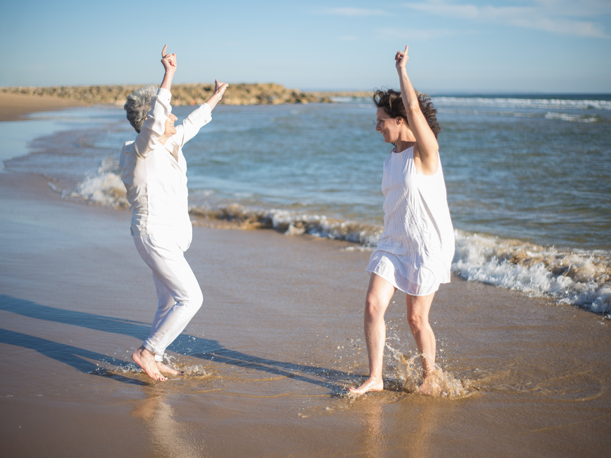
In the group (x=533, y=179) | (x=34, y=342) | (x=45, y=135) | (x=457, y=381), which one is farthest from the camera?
(x=45, y=135)

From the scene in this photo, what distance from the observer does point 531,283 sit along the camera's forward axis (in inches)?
208

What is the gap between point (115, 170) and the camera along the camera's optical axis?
13.9 meters

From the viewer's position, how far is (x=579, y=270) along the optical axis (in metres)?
5.25

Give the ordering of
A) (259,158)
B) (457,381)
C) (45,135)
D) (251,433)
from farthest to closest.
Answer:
(45,135), (259,158), (457,381), (251,433)

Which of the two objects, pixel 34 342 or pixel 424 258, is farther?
pixel 34 342

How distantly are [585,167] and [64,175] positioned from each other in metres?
15.1

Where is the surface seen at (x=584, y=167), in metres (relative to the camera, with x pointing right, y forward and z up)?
(8.56, 14.63, 1.88)

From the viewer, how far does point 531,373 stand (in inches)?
137

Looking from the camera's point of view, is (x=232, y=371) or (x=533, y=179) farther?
(x=533, y=179)

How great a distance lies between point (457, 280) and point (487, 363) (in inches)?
81.8

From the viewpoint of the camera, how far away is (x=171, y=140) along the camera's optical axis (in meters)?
3.21

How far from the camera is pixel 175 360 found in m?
3.71

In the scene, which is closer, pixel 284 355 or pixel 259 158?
pixel 284 355

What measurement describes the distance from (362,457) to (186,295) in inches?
58.8

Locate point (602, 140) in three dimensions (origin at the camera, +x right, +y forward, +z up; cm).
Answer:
(1306, 2098, 390)

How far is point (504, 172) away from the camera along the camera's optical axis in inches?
565

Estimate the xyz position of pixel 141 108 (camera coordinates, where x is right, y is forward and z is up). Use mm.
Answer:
(-1032, 3066, 757)

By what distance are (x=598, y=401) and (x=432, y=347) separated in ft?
3.63

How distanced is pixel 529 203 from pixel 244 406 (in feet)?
29.4

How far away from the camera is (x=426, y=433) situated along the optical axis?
276 cm

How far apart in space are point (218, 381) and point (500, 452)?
1838 mm

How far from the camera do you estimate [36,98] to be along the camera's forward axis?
5657cm
